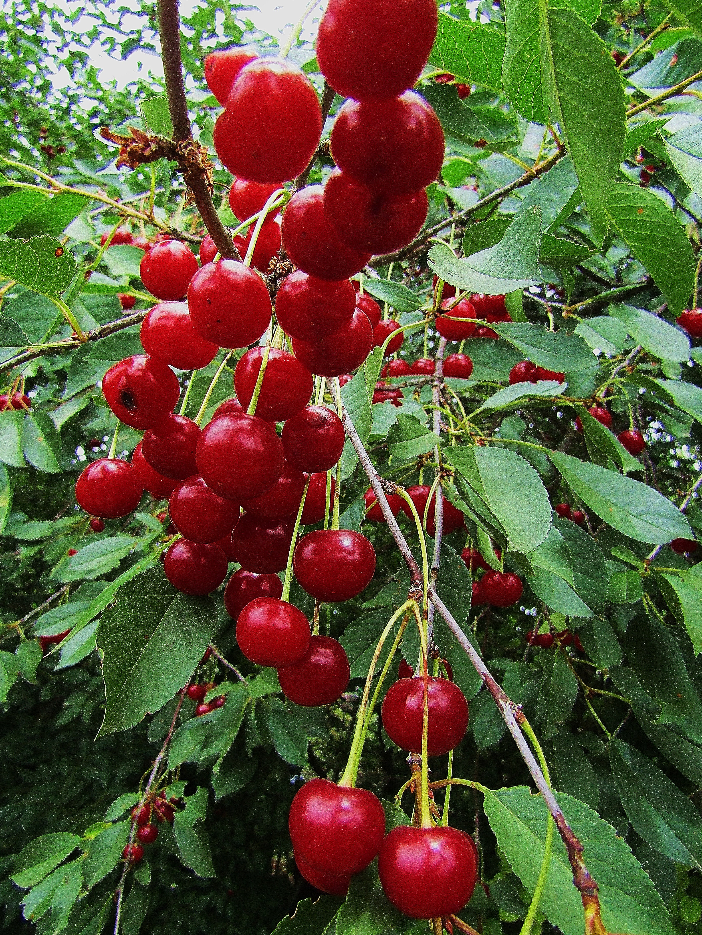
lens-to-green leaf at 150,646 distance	193 mm
